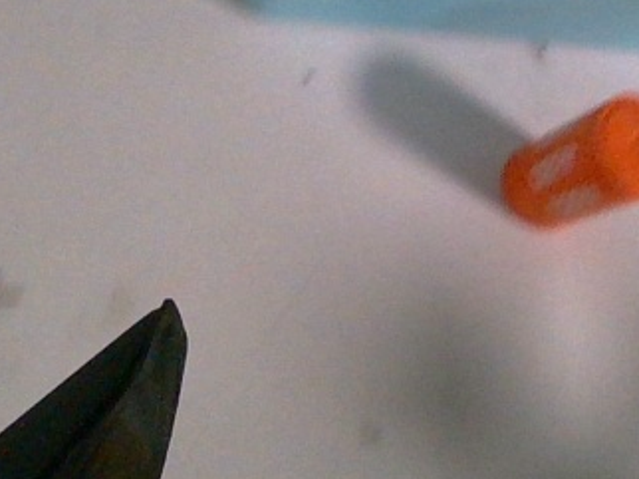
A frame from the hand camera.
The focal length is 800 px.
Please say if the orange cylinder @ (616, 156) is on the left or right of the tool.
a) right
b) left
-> a
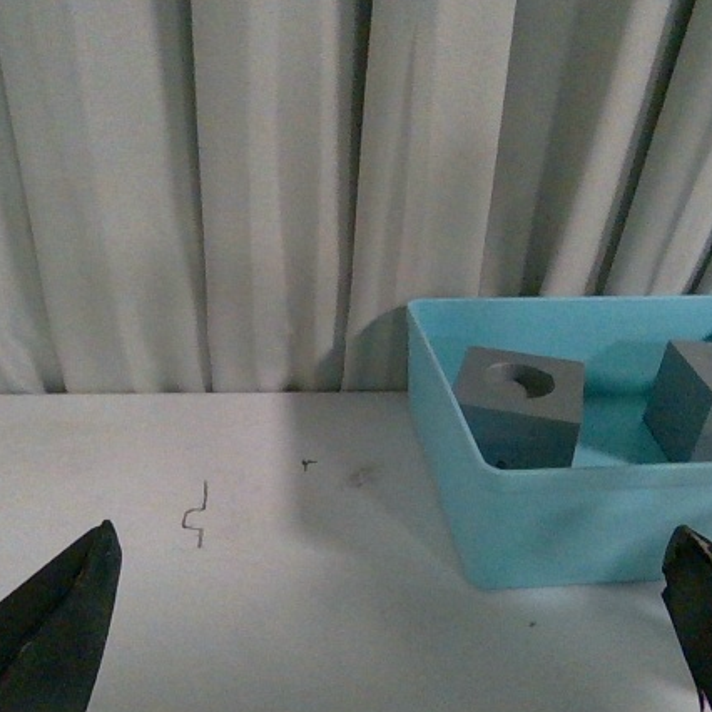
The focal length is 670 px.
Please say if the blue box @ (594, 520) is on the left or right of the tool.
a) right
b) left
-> a
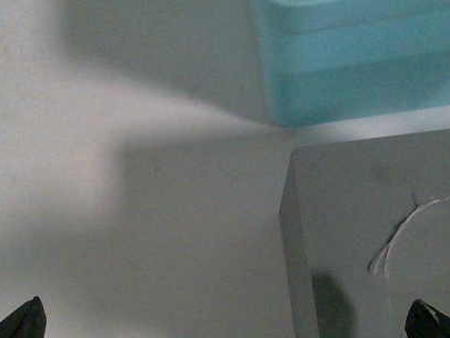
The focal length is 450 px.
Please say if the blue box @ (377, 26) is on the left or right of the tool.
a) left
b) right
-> b
